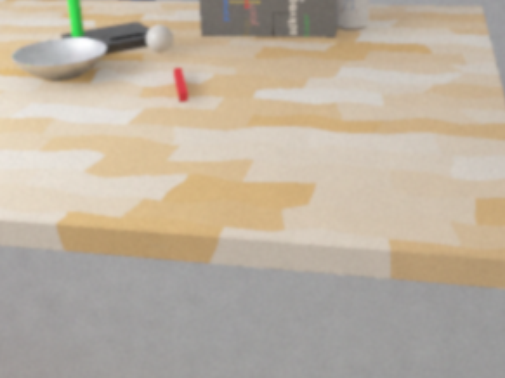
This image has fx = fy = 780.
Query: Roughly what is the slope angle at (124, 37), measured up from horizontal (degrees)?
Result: 5 degrees
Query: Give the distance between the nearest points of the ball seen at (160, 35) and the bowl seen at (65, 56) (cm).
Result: 7.4 cm
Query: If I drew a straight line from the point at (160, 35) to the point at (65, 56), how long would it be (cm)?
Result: 13.7 cm
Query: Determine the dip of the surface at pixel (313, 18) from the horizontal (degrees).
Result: 90 degrees
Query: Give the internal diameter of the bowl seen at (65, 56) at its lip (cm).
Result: 12.2 cm
